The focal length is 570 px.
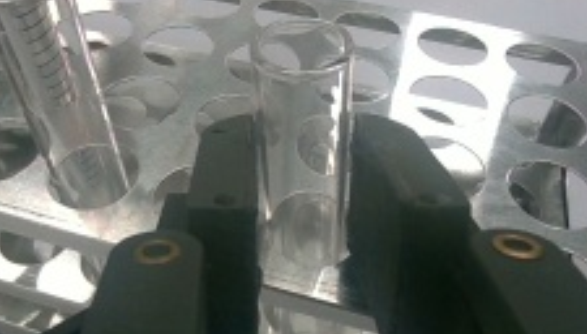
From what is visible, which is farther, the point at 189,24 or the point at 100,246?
the point at 189,24

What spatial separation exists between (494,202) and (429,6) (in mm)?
219

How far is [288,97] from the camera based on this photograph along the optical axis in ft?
0.28

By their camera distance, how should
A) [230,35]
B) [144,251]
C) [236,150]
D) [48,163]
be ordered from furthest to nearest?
[230,35] → [48,163] → [236,150] → [144,251]

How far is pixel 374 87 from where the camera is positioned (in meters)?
0.14

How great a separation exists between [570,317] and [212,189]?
0.05 m

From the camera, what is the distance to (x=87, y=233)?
0.11 meters

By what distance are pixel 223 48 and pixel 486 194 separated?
7.5cm

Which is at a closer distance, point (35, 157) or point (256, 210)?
point (256, 210)

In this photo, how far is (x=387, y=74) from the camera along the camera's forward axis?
0.14 m

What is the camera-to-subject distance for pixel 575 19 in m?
0.30

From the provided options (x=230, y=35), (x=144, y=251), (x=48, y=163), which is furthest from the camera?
(x=230, y=35)

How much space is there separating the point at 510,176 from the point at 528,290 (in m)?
0.06

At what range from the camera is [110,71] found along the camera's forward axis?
0.14 m

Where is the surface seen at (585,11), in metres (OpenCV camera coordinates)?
(0.155, -0.083, 0.310)

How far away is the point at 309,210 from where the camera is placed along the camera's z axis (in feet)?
0.31

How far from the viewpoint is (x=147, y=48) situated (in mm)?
146

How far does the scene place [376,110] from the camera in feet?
0.41

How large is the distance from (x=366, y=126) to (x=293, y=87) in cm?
2.2

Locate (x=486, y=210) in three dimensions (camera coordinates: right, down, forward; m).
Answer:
(0.035, 0.008, 0.106)

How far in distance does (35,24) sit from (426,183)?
0.07 metres

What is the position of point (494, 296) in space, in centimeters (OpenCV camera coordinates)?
(2.4, 1.5, 6.8)

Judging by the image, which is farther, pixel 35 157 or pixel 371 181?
pixel 35 157
